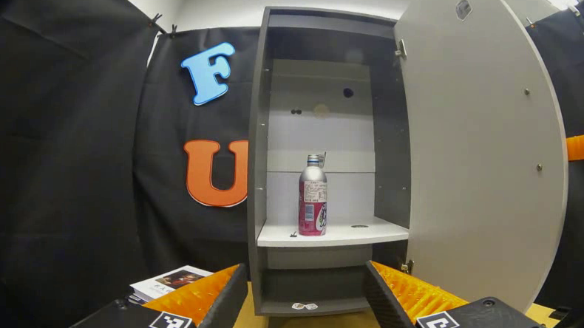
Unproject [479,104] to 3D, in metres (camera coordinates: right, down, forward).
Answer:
(0.270, -0.099, 0.254)

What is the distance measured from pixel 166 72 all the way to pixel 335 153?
34.84 inches

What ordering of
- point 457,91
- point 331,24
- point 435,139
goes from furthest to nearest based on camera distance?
1. point 331,24
2. point 435,139
3. point 457,91

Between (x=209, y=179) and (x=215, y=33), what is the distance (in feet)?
2.753

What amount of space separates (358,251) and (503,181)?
531mm

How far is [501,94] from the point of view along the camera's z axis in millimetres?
206

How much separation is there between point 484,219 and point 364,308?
1.126 feet

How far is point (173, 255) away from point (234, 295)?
914 millimetres

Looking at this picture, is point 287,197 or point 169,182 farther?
point 169,182

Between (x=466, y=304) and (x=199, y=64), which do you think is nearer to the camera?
(x=466, y=304)

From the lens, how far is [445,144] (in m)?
0.343

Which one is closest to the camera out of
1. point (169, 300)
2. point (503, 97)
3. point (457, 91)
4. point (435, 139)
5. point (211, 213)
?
point (169, 300)

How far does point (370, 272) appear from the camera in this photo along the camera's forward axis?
13.2cm

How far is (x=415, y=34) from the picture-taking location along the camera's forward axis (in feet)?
1.287

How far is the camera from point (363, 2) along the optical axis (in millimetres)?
1422

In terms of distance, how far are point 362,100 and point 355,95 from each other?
0.028 m

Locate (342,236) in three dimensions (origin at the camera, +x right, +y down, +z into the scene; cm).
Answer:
(10.3, 17.1, 46.3)

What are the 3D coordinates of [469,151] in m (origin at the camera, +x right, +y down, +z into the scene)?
(0.266, -0.022, 0.282)

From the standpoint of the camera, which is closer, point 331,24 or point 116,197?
point 331,24

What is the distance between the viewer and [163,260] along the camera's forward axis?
0.827m

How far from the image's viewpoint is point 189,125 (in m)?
0.898

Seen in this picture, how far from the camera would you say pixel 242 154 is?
0.867 meters

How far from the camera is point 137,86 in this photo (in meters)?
0.840
